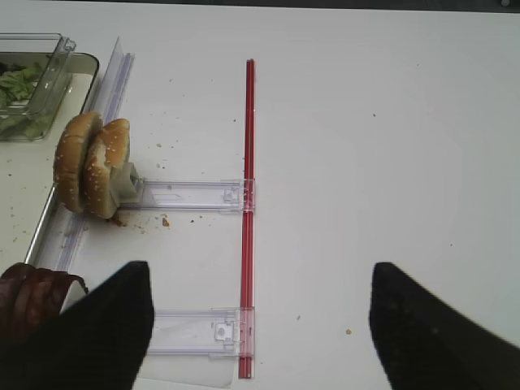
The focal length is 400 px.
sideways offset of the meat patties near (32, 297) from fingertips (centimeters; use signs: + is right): -15.3
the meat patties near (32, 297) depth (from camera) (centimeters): 26.9
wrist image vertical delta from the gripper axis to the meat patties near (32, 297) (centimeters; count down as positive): +9.6
